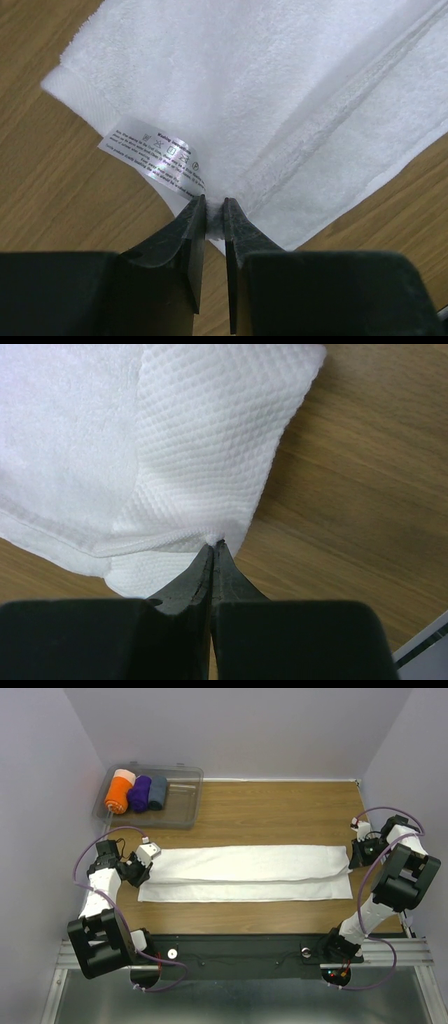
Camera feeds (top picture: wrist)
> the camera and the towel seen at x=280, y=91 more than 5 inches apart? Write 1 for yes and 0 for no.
1
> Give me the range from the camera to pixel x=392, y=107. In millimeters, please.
180 millimeters
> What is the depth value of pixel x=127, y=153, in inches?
7.6 inches
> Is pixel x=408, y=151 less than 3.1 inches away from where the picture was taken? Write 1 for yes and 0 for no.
0
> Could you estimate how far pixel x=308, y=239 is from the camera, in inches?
8.0 inches
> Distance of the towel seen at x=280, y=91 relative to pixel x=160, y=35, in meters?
0.088 meters
